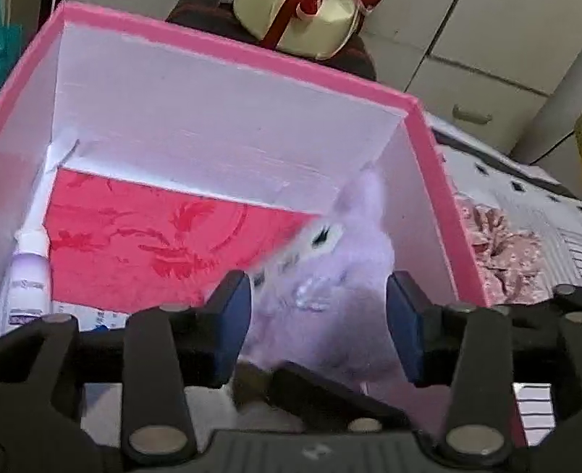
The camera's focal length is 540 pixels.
As for the surface at (564, 176) and the surface at (443, 323), the farther away is the surface at (564, 176).
The surface at (77, 76) is at a depth of 10.9 inches.
The z-distance from the camera to the surface at (470, 323) is 4.0 inches.
Of the surface at (88, 77) and the surface at (148, 336), the camera is farther from the surface at (88, 77).
